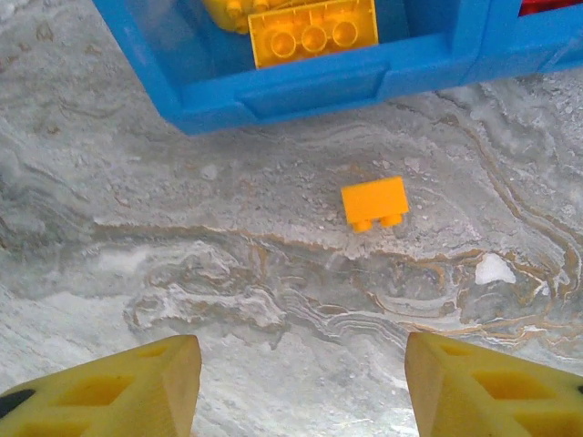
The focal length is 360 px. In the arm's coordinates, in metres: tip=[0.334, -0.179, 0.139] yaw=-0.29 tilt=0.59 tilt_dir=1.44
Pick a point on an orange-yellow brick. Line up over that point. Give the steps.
Orange-yellow brick: pixel (324, 27)
Spot straight below the gripper: (323, 306)
Gap right in the image ≈ 0.004 m
Gap up in the image ≈ 0.146 m
Image right, in the arm's axes = (cos(yaw), sin(yaw)) = (cos(-0.29), sin(-0.29)) = (0.958, -0.286)
Image up, in the arm's axes = (-sin(yaw), cos(yaw)) = (0.286, 0.958)
Move = gap right × image right + gap up × image up = 0.004 × (0.958, -0.286) + 0.146 × (0.286, 0.958) = (0.046, 0.139) m
Target = tip + move = (0.334, -0.179) + (0.046, 0.139) = (0.380, -0.040) m
Distance to move = √(0.046² + 0.139²) = 0.146 m
Lined up to begin with (within 0.02 m)? 0.146 ≥ 0.02, so no
